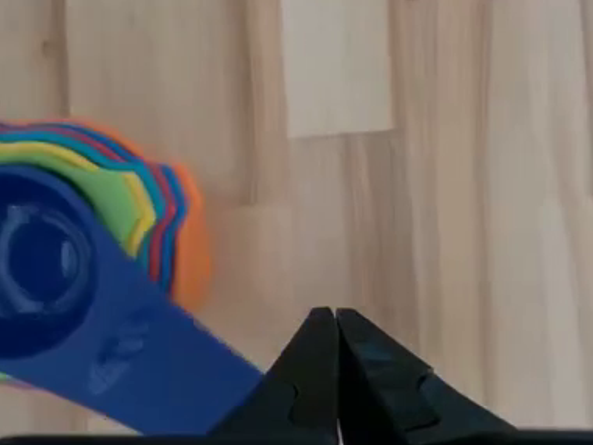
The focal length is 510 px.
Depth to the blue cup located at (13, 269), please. 146 millimeters
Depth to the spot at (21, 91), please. 221 millimeters
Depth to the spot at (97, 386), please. 139 millimeters
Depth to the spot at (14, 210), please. 147 millimeters
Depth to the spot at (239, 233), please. 204 millimeters
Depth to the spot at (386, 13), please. 207 millimeters
